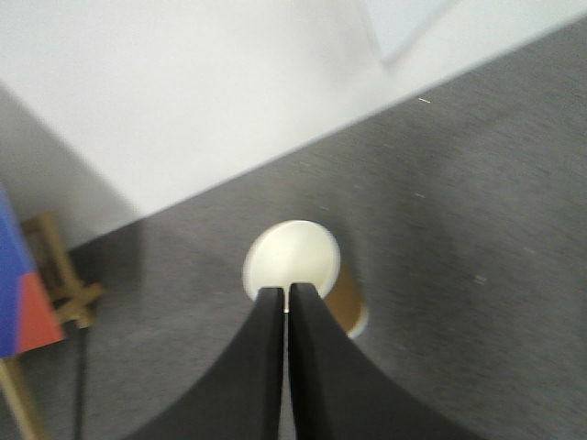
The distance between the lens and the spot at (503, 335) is 41.1 cm.
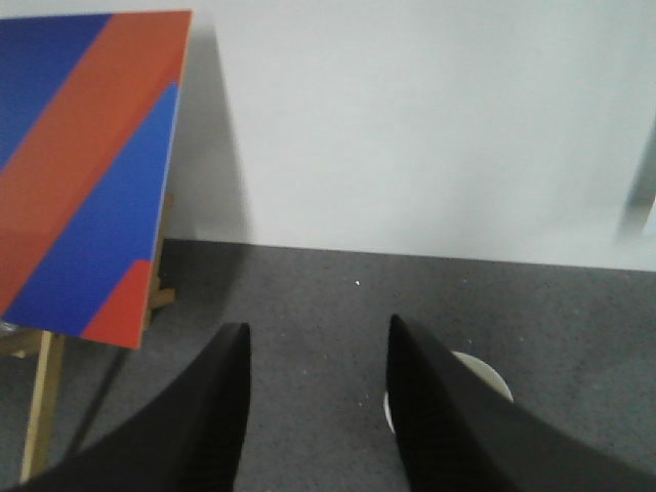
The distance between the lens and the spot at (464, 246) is 61.9 cm.
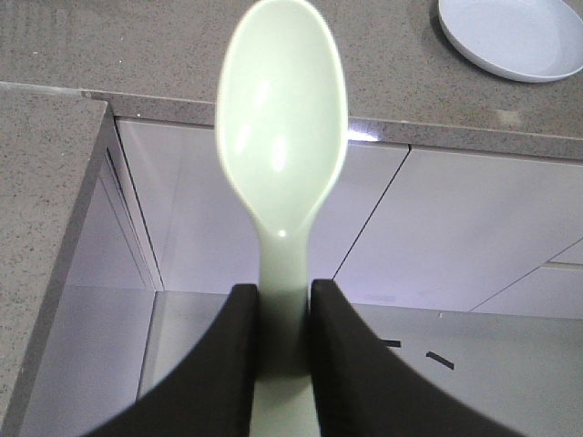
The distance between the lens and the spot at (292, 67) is 13.7 cm.
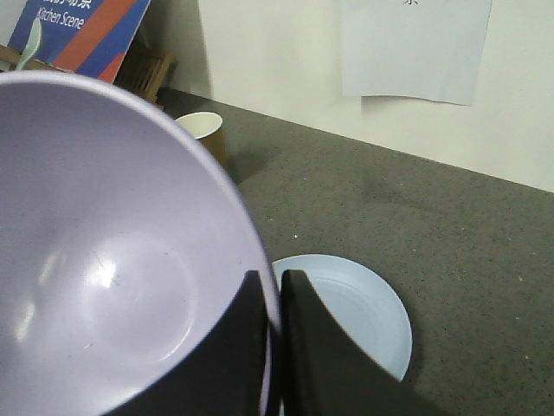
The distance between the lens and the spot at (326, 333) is 8.4 cm.
